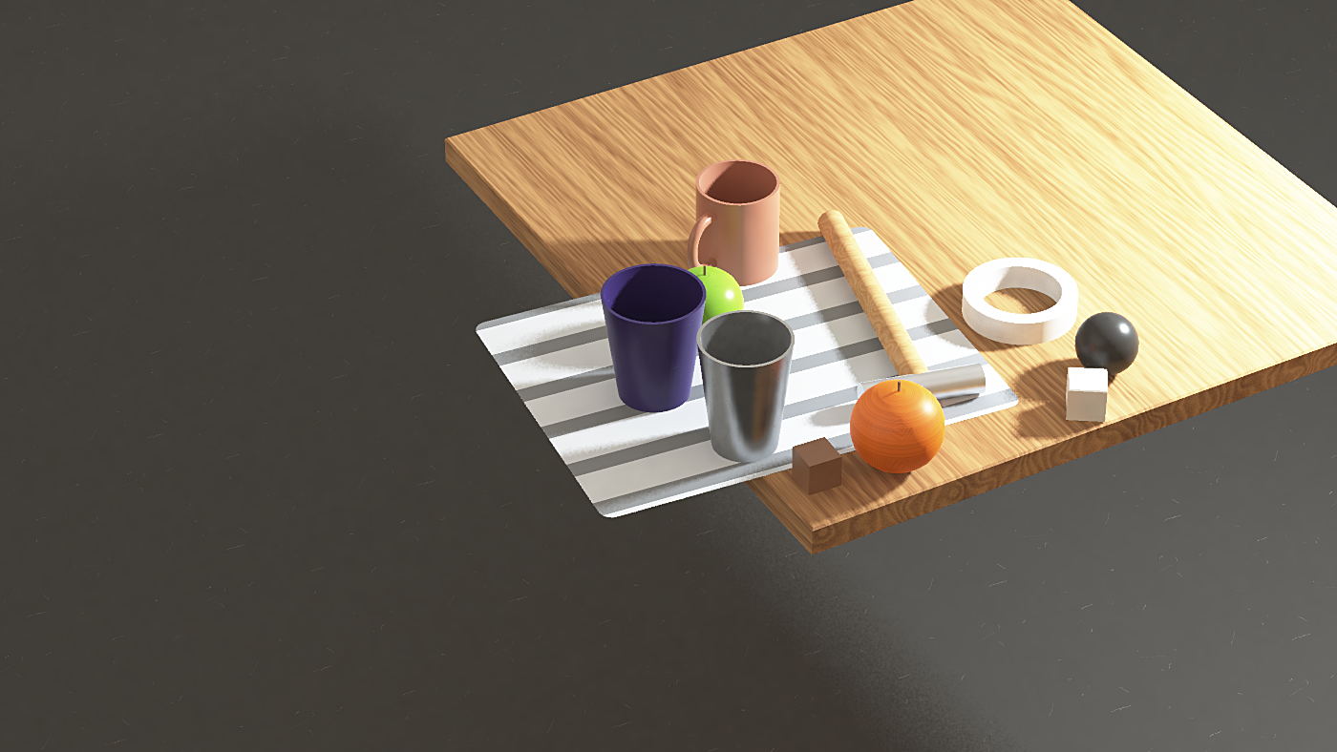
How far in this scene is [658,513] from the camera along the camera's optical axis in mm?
4036

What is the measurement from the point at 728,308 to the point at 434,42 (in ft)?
6.27

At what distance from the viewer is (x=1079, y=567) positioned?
395.3 cm

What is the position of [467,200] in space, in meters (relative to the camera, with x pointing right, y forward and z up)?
(-0.266, 4.572, 0.232)

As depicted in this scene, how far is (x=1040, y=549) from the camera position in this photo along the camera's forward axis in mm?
3979

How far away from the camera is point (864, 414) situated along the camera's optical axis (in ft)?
9.58

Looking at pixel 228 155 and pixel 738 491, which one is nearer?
pixel 738 491

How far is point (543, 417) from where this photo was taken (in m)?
3.02

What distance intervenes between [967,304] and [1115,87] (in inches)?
17.43

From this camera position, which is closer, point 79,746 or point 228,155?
point 79,746

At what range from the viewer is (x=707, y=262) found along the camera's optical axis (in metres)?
3.17

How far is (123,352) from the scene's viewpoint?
14.112 feet

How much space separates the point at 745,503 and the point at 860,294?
94.5 cm

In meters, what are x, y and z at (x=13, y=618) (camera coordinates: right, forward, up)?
(-0.737, 3.891, -0.274)

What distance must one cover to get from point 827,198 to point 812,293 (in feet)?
0.53

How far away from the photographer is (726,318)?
2956 mm

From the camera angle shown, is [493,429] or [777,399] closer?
[777,399]

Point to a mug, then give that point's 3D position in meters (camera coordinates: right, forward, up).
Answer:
(736, 220), at (0.062, 3.138, 0.141)
